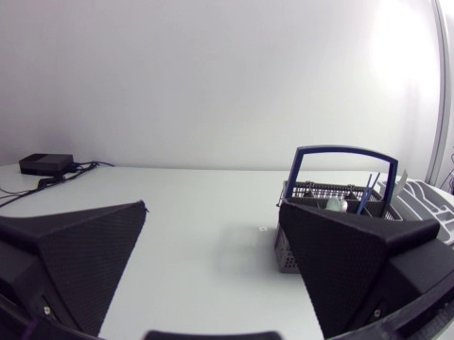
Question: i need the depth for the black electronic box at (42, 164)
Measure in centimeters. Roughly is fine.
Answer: approximately 62 cm

